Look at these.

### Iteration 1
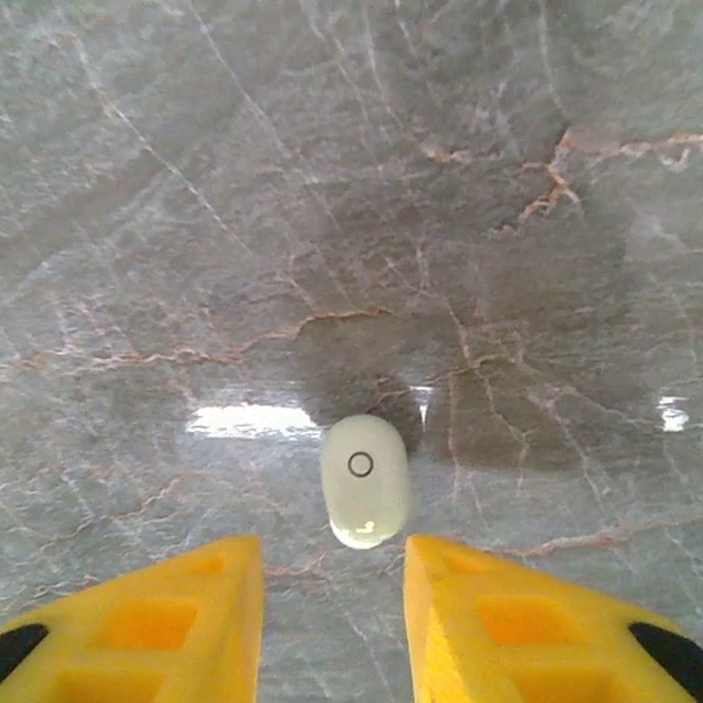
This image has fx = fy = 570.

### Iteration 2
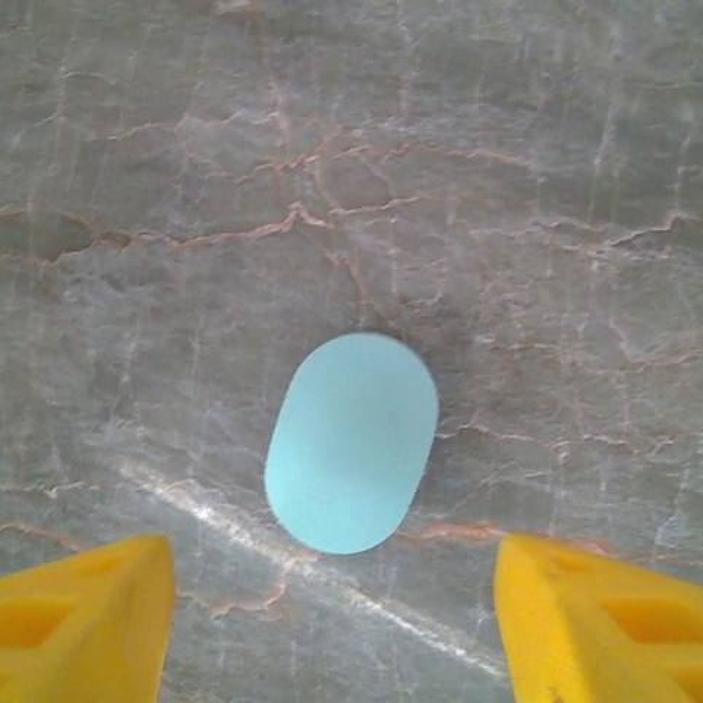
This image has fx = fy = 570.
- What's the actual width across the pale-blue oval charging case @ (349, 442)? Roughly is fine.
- 41 mm
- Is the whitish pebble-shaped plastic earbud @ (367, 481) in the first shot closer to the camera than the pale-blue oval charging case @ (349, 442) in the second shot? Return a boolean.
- true
